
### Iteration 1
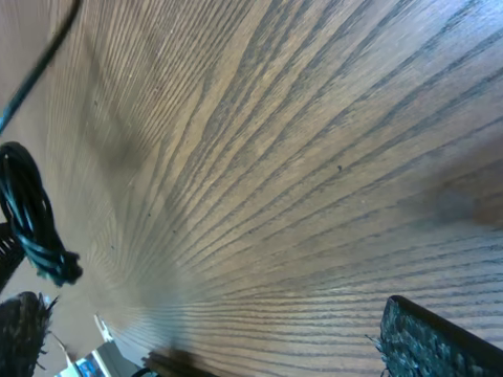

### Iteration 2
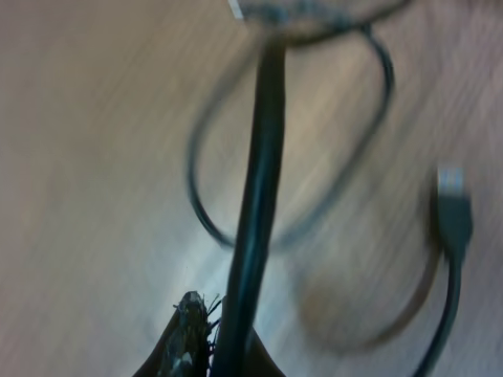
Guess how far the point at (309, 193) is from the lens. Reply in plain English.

It's 7.9 inches away.

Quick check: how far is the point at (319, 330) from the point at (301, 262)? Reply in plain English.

They're about 1.4 inches apart.

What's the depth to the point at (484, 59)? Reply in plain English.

About 7.9 inches from the camera.

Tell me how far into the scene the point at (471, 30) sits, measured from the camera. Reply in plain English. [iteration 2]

Close to 8.0 inches.

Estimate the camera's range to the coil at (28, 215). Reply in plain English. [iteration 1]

7.7 inches, roughly.

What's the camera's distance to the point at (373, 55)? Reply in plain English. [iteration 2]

Depth: 8.4 inches.

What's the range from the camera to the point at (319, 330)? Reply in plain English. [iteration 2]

7.2 inches, roughly.

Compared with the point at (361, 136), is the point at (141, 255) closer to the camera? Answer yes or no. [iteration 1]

No

